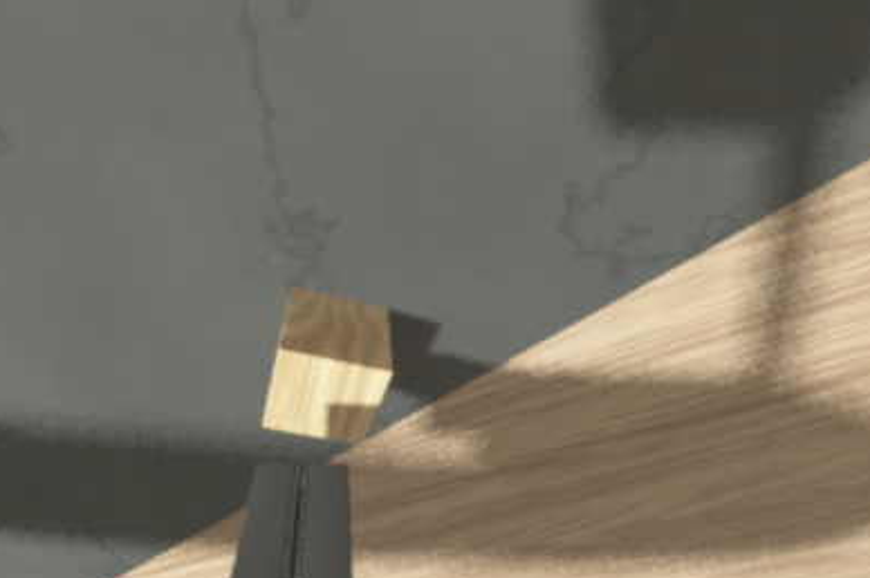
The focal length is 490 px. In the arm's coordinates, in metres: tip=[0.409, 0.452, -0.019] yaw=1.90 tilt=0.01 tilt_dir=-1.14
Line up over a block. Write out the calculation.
Block: pixel (328, 368)
Where the gripper would land: (311, 410)
Offset right in the picture ~ 0.006 m
Offset up in the picture ~ 0.017 m
Picture right, in the arm's axes = (cos(yaw), sin(yaw)) = (cos(1.90), sin(1.90)) = (-0.323, 0.946)
Picture up, in the arm's axes = (-sin(yaw), cos(yaw)) = (-0.946, -0.323)
Move = offset right * picture right + offset up * picture up = 0.006 * (-0.323, 0.946) + 0.017 * (-0.946, -0.323) = (-0.018, 0.000) m
Goal = tip + move = (0.409, 0.452) + (-0.018, 0.000) = (0.391, 0.452) m
Distance to move = sqrt((-0.018)**2 + 0.000**2) = 0.018 m
Lined up before moving (within 0.02 m)? 0.018 < 0.02, so yes
